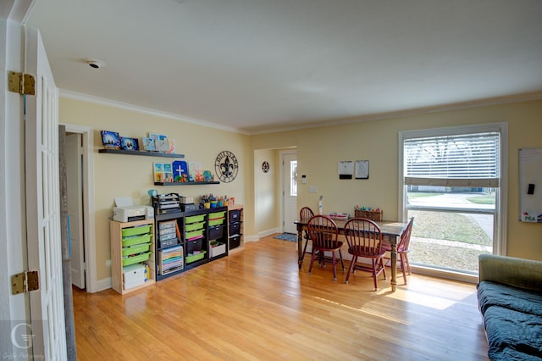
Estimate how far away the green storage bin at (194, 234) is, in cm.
403.1
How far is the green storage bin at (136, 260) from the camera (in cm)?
328.9
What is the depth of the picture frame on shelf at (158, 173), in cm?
382.8
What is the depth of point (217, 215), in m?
4.410
